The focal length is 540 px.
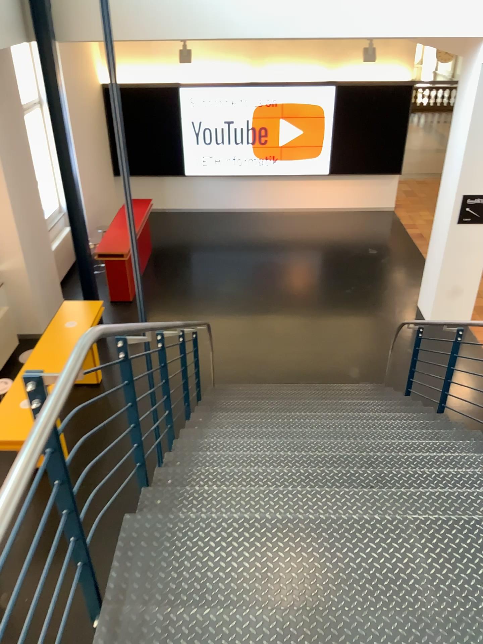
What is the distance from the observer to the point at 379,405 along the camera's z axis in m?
4.72

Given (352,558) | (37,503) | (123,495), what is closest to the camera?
(37,503)

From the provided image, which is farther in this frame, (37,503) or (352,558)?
(352,558)

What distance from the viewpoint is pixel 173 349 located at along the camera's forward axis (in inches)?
153

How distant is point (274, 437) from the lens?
357 cm

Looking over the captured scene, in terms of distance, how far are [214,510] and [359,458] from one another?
1123mm

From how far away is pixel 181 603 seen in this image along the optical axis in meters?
1.85

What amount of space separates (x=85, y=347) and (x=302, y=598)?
1.15m

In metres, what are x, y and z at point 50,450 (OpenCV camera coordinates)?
(-0.54, 0.39, 1.54)

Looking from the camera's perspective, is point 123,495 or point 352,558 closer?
point 352,558

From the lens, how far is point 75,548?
1.77 metres

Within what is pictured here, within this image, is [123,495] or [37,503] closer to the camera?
[37,503]

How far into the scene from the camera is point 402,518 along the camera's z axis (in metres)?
2.24

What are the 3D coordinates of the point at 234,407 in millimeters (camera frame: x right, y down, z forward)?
(-55, 786, 4578)

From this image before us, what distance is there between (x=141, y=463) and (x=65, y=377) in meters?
1.47

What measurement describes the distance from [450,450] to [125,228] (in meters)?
2.35

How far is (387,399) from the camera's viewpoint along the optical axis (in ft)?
16.2

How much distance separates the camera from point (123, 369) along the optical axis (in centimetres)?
255

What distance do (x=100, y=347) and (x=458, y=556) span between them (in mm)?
1663

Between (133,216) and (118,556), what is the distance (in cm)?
167

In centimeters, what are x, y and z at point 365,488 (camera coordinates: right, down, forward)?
(60, 84, 261)

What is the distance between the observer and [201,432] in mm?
3740

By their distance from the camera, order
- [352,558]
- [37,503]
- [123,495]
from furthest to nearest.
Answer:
1. [123,495]
2. [352,558]
3. [37,503]
